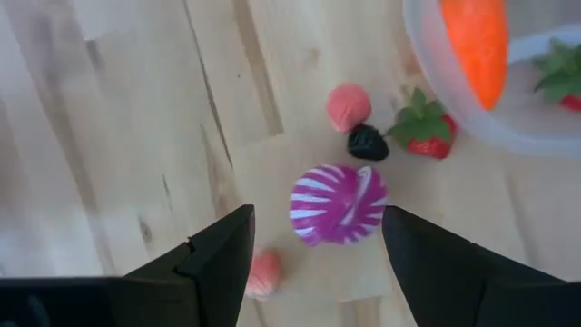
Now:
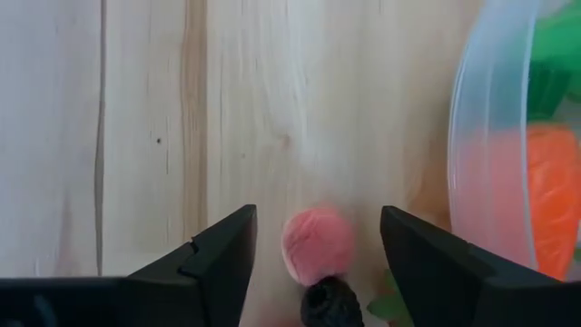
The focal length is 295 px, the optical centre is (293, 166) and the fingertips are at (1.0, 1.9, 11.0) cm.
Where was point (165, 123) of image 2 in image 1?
[240, 64]
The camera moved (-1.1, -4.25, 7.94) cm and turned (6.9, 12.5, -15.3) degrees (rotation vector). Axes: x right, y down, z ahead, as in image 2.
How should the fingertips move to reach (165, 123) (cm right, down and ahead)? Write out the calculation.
In image 1: (240, 64)
Lens distortion: small
Corrected for the turn = (240, 64) rotated by (-6.9, -12.5, 15.3) degrees = (199, 79)
Disparity in y = 79 - 123 = -44 px
Pixels from centre = 79 - 166 = -87 px
Depth = (focal length × move down - pixels from centre × move ahead) / disparity = (295 × (-4.25) - (-87) × 7.94) / (-44) = (-1253.75 - (-690.78)) / (-44) = -562.97 / (-44) = 12.8 cm
Right of the camera = (x - centre x) × depth / focal length = (165 - 293) × 12.8 / 295 = -5.6 cm
Down from the camera = (y - centre y) × depth / focal length = (123 - 166) × 12.8 / 295 = -1.9 cm
From the fingertips = (right, down, depth) - fingertips = (-5.6, -1.9, 12.8) - (1.0, 1.9, 11.0) = (-6.6, -3.8, 1.8) cm
If I closed now, would that point be between the fingertips? no
